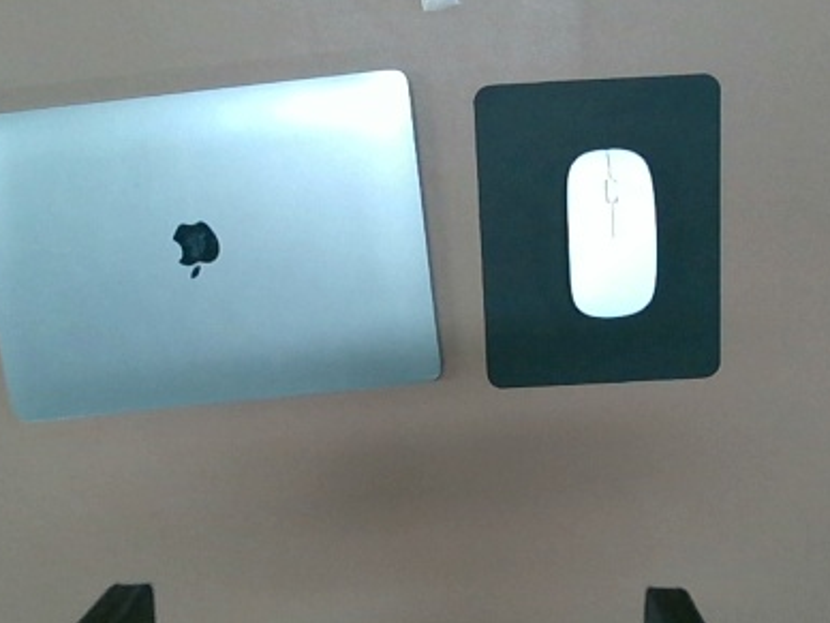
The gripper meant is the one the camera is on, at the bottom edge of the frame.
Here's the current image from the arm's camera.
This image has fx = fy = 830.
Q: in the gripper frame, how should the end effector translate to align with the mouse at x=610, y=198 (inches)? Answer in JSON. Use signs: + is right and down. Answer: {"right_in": 4.5, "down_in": -3.6}
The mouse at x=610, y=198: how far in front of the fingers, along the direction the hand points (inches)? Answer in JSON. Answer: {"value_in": 15.9}
